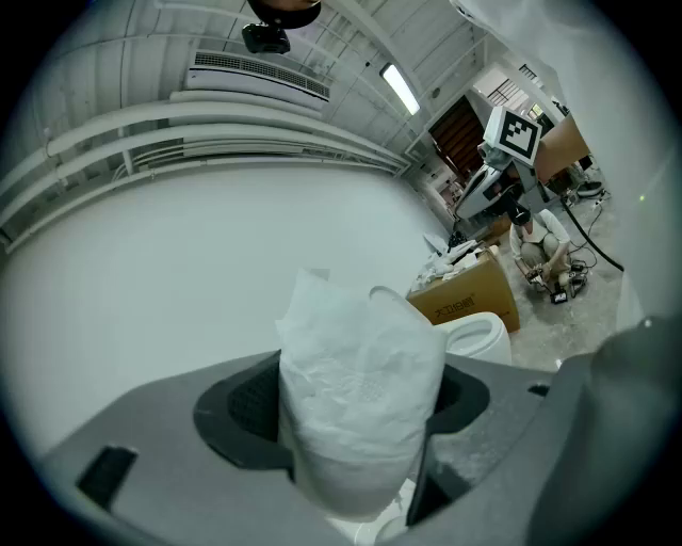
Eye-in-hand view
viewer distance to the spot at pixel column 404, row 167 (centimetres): 383
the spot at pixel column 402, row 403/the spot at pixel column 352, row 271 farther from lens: spot at pixel column 352, row 271
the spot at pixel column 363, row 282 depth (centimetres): 133
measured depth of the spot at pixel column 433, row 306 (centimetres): 129
